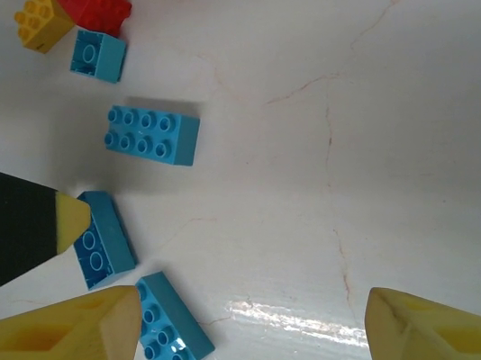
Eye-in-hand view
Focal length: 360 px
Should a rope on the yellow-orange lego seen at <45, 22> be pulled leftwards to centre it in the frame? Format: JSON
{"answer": "no"}
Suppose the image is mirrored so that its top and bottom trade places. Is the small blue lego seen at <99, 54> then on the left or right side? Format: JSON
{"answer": "left"}
